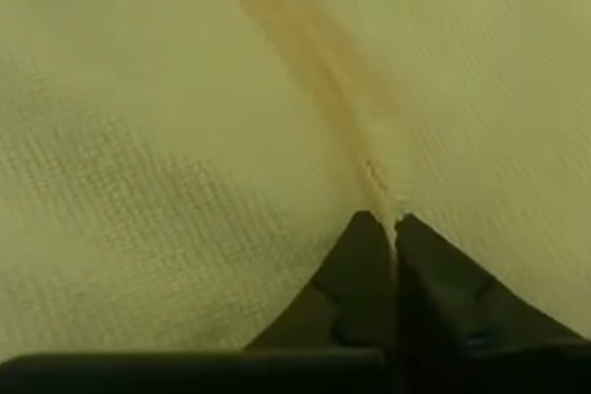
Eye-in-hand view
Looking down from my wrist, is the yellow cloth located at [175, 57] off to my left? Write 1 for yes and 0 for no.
1

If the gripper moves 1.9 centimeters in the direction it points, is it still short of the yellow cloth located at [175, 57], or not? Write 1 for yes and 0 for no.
1

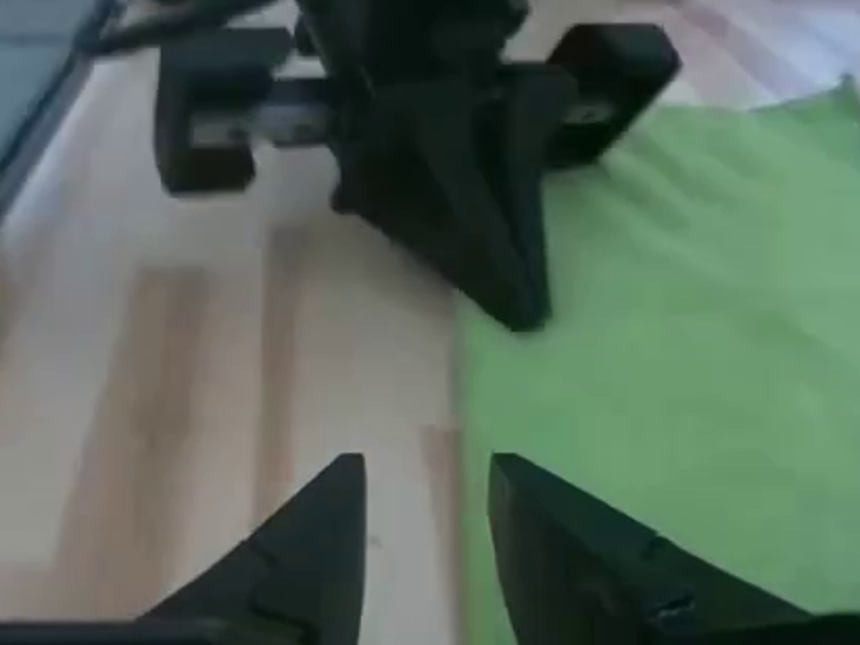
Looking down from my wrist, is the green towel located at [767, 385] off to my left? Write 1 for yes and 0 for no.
0

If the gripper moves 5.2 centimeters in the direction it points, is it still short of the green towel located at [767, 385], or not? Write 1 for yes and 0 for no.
1

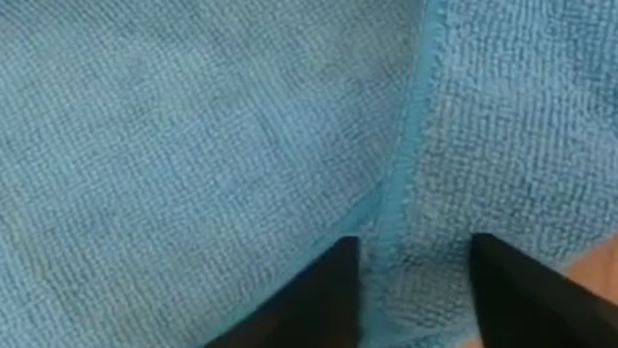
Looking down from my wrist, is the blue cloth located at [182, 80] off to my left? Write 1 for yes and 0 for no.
1

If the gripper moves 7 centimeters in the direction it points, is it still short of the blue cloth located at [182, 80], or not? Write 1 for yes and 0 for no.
0

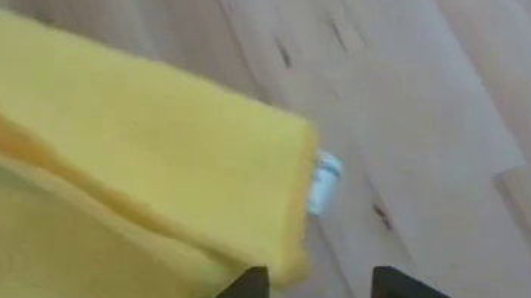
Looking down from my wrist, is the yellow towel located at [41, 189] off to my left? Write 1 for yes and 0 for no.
1

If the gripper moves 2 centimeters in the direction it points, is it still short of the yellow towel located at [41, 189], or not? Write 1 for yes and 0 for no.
1

